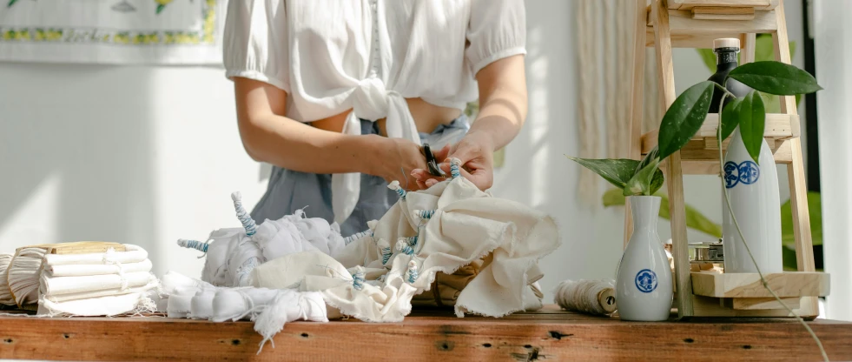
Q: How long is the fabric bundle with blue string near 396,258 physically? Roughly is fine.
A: 0.6 m
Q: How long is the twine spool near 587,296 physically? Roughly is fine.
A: 0.1 m
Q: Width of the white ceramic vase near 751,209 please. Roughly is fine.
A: 0.1 m
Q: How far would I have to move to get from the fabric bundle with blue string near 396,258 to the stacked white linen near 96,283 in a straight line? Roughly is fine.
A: 0.5 m
